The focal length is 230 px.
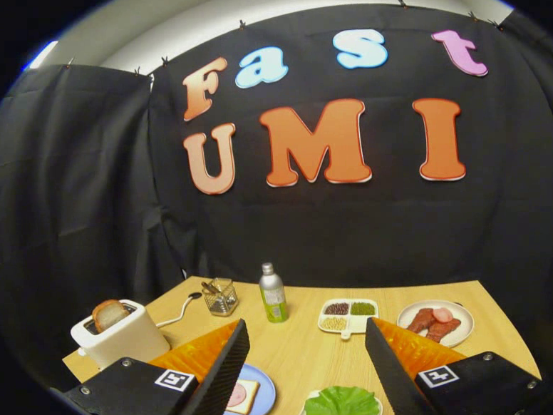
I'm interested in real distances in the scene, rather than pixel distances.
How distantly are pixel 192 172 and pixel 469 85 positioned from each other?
1.206 m

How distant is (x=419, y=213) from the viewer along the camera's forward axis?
0.638 m

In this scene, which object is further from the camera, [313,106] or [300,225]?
[300,225]

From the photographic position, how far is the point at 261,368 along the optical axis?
39.2 centimetres

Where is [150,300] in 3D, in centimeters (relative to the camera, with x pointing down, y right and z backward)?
(54.3, -70.1, -103.0)

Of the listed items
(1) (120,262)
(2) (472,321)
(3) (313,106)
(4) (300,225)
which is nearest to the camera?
(2) (472,321)

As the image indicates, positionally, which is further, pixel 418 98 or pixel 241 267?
pixel 241 267

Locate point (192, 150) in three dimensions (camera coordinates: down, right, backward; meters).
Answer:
(-0.307, -0.397, -1.023)

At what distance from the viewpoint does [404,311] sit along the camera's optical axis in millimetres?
458

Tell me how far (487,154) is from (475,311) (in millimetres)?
553

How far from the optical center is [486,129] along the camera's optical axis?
0.479 m

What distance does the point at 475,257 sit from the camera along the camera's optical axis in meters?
0.564

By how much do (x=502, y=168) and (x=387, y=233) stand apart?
0.495 meters

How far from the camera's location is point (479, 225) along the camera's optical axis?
54.6 cm

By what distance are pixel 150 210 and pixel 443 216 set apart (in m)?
1.308

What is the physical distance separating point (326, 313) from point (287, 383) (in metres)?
0.260

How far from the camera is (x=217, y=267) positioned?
113.1cm

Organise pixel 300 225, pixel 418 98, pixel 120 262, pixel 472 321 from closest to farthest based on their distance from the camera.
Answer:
pixel 472 321 < pixel 418 98 < pixel 300 225 < pixel 120 262

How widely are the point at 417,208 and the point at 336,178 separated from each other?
11.19 inches

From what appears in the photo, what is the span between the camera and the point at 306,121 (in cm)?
74.8

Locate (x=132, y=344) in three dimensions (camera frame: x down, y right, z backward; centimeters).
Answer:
(32.4, -33.1, -34.9)

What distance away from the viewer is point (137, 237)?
1063mm
